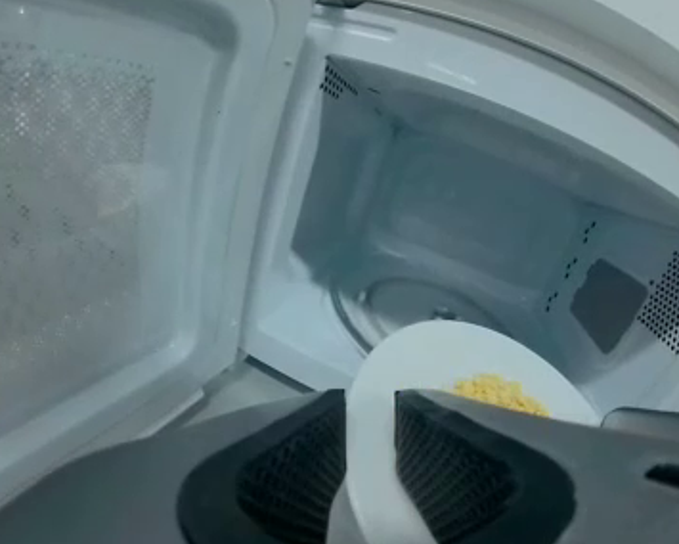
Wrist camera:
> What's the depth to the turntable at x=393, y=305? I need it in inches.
11.3 in
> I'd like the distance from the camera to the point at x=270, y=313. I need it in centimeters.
21.2 cm
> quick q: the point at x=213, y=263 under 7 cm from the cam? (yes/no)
No
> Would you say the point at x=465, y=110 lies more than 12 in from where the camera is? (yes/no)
No
